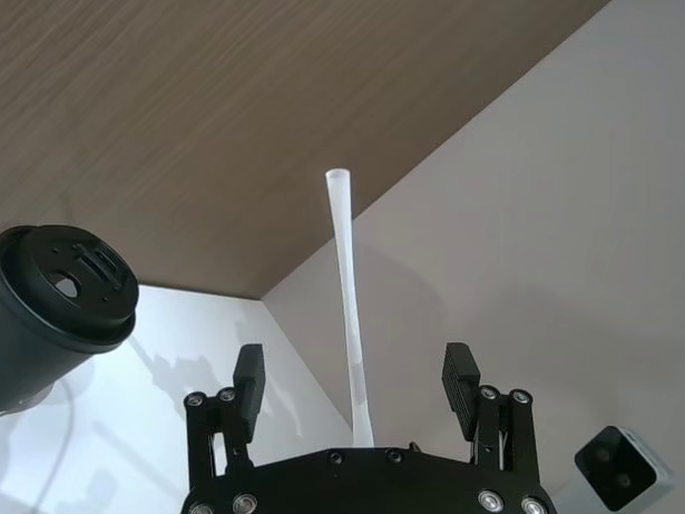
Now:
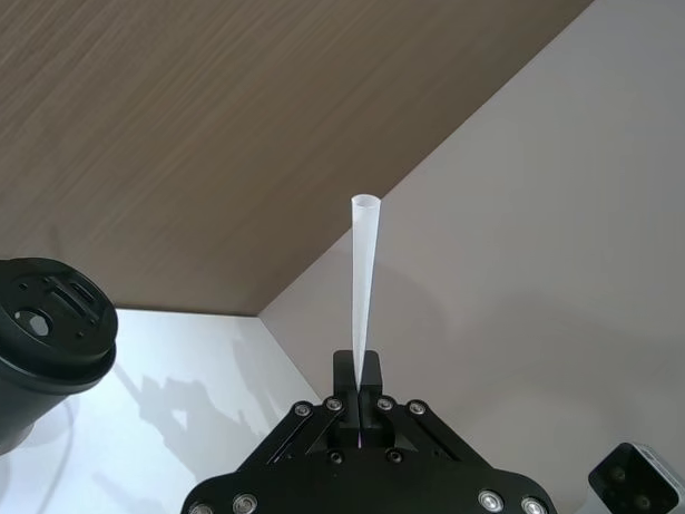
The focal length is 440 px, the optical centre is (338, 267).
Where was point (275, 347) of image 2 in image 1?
[277, 331]
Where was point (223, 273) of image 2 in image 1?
[230, 255]
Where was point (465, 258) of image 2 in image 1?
[466, 251]
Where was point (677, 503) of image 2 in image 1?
[655, 481]
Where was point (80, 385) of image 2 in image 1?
[104, 345]
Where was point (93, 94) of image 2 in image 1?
[122, 72]
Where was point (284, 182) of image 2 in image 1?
[295, 168]
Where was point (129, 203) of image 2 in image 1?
[147, 180]
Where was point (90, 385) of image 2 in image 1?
[113, 346]
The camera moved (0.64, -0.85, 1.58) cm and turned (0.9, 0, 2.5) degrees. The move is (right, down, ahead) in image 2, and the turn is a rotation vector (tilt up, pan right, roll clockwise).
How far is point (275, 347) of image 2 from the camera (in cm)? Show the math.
Same point in image 1: (277, 331)
Lens distortion: small
Without the rotation = (277, 331) rotated by (-0.9, 0, -2.5) degrees = (280, 341)
Parallax in y = 341 - 347 = -6 px, too small to triangulate
Depth by eye ≈ 80.3 cm
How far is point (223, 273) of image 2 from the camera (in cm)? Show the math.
Same point in image 1: (230, 255)
Lens distortion: small
Without the rotation = (230, 255) rotated by (-0.9, 0, -2.5) degrees = (230, 267)
Parallax in x = 230 - 223 = 7 px, too small to triangulate
Depth by eye ≈ 60.3 cm
